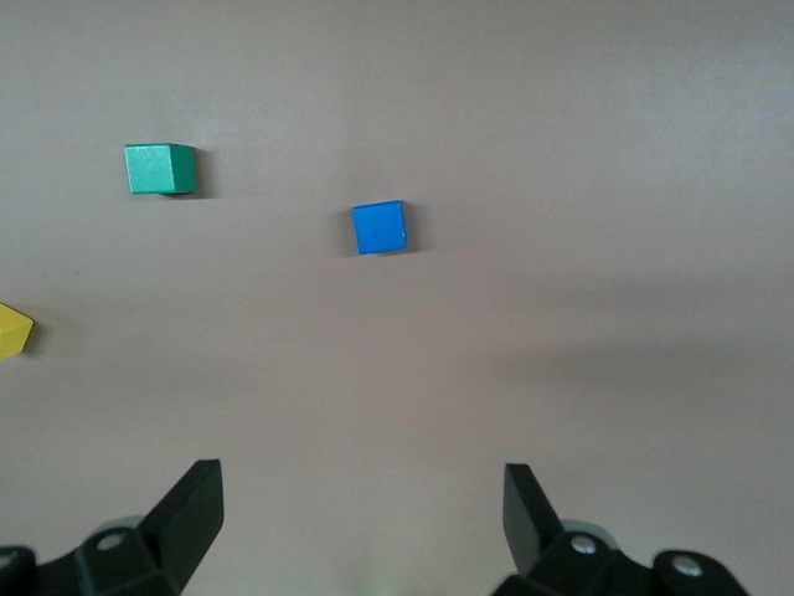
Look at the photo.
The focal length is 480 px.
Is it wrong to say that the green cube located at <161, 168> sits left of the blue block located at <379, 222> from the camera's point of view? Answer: no
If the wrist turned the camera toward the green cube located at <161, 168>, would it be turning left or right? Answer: left
